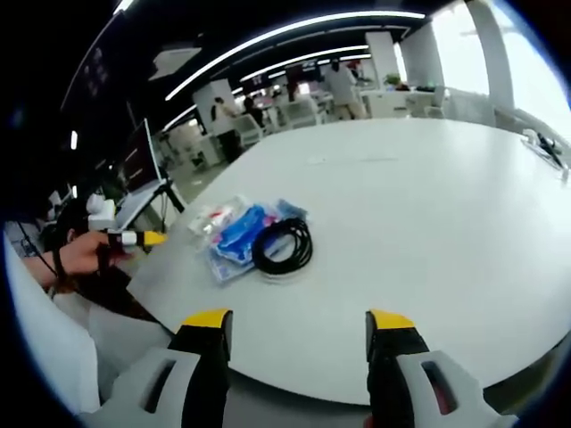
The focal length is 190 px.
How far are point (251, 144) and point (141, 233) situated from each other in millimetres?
2896

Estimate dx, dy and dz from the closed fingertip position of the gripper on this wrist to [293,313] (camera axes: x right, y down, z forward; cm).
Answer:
(-1.2, 7.1, 11.2)

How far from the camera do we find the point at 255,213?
382 mm

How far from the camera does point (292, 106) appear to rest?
7.904 ft

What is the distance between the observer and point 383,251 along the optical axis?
0.271 meters

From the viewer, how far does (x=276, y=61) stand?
3728 mm

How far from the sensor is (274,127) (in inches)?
125.83

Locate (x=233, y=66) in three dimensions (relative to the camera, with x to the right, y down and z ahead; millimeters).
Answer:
(-1725, -4395, 3740)

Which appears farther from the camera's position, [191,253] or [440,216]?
[191,253]

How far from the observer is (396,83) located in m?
2.364

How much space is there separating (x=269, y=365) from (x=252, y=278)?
0.501 ft

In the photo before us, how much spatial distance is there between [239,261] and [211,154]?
13.364 feet

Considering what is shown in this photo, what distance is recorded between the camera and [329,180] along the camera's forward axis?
482 mm

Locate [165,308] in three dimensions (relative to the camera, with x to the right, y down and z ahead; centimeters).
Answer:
(-27.3, 18.3, 29.9)

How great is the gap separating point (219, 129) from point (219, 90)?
2.682 meters

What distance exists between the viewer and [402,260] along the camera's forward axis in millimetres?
247

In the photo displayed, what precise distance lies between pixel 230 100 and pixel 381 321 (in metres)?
5.891

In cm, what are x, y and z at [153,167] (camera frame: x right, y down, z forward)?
(-48.2, -18.8, 48.9)

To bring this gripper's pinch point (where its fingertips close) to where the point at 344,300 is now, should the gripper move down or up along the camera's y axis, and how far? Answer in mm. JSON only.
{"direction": "down", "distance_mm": 50}

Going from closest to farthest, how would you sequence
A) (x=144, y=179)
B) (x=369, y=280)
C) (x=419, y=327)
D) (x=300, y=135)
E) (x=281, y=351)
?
(x=419, y=327) → (x=281, y=351) → (x=369, y=280) → (x=144, y=179) → (x=300, y=135)

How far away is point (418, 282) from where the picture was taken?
0.695ft

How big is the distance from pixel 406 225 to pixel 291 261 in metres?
0.212

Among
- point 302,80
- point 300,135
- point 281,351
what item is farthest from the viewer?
point 302,80

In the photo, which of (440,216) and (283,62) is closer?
(440,216)

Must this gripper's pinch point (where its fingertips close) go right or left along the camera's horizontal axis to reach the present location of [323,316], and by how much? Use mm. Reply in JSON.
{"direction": "right", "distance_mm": 27}

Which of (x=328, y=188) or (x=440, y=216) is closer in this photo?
(x=440, y=216)

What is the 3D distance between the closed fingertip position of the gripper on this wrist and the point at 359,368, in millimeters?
131
